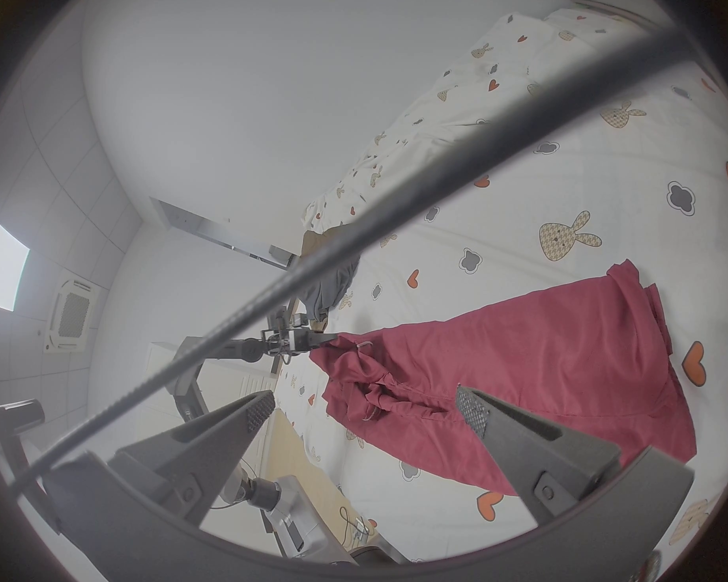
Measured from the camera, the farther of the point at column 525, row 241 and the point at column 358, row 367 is the point at column 358, row 367.
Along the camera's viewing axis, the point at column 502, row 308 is 221 millimetres out.
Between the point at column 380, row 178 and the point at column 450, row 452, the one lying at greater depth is the point at column 380, row 178.
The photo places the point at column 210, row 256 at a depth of 2921 millimetres.
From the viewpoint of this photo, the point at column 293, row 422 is 750 millimetres away.
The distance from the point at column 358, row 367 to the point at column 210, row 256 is 3680 millimetres.
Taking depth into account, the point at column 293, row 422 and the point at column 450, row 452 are 767 millimetres apart.
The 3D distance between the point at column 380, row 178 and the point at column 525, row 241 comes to 544 millimetres.
